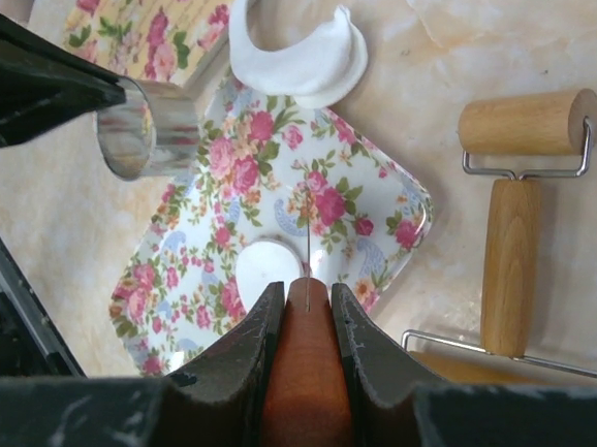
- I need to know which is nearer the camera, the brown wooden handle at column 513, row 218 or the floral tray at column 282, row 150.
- The nearer to the camera, of the brown wooden handle at column 513, row 218 and the floral tray at column 282, row 150, is the brown wooden handle.
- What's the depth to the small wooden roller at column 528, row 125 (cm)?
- The estimated depth of the small wooden roller at column 528, row 125 from the camera is 20.9 cm.
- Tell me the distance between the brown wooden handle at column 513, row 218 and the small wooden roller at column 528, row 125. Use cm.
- From the brown wooden handle at column 513, row 218 to the small wooden roller at column 528, row 125 it is 4.5 cm.
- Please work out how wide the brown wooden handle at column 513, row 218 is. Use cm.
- The span of the brown wooden handle at column 513, row 218 from edge to edge is 2.4 cm.
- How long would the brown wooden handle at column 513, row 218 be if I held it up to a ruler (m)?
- The estimate for the length of the brown wooden handle at column 513, row 218 is 0.088 m.
